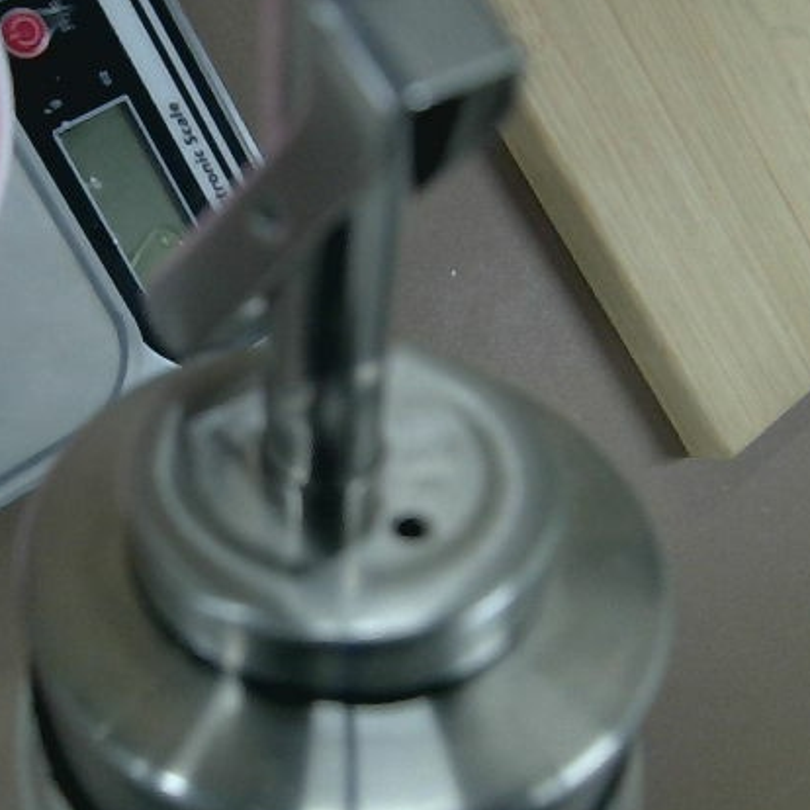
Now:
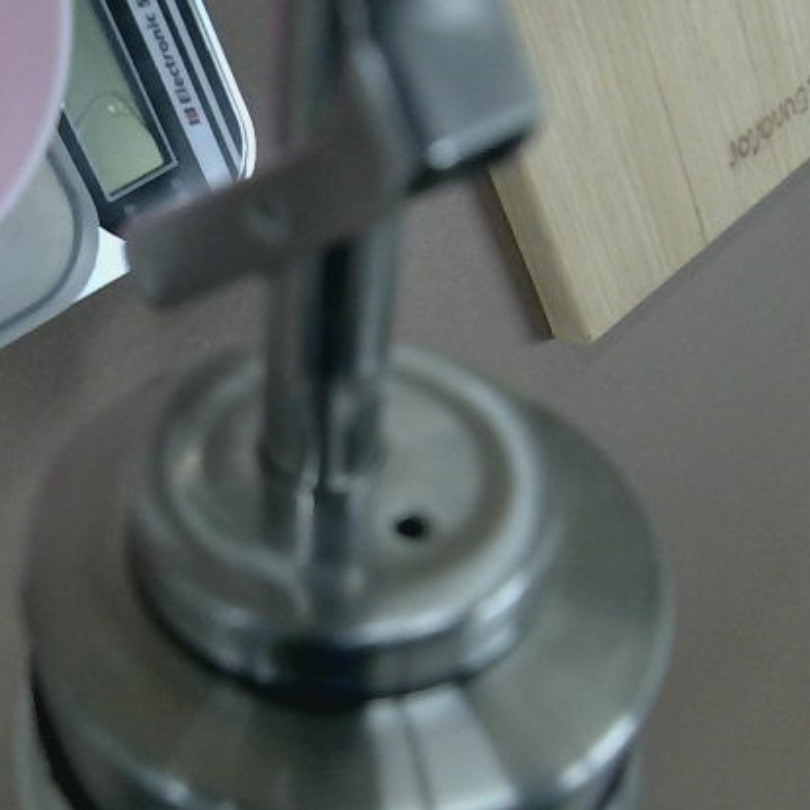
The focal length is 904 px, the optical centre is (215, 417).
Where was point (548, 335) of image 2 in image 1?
[682, 453]
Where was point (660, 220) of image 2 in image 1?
[797, 317]
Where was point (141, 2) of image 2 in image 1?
[189, 140]
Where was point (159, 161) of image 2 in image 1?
hidden
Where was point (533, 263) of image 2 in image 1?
[650, 372]
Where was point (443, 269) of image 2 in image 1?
[545, 384]
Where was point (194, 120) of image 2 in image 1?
hidden
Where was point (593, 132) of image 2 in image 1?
[700, 229]
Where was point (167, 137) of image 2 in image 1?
hidden
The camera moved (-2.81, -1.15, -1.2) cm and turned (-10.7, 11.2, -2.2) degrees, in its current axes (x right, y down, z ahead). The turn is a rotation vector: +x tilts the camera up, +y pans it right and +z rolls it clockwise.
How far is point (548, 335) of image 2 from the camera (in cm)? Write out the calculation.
Match in image 1: (682, 453)
Lens distortion: small
With the camera's turn undone = (682, 453) rotated by (10.7, -11.2, 2.2) degrees = (480, 300)
Parallax in x = 480 - 548 = -68 px
Pixels from centre = 480 - 215 = 265 px
Depth = (focal length * move right - pixels from centre * move ahead) / parallax = (904 * (-2.81) - 265 * (-1.2)) / (-68) = (-2540.24 - (-318)) / (-68) = -2222.24 / (-68) = 32.7 cm
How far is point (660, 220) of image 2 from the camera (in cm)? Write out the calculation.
Match in image 1: (797, 317)
Lens distortion: small
With the camera's turn undone = (797, 317) rotated by (10.7, -11.2, 2.2) degrees = (593, 177)
Parallax in x = 593 - 660 = -67 px
Pixels from centre = 593 - 215 = 378 px
Depth = (focal length * move right - pixels from centre * move ahead) / parallax = (904 * (-2.81) - 378 * (-1.2)) / (-67) = (-2540.24 - (-453.6)) / (-67) = -2086.64 / (-67) = 31.1 cm
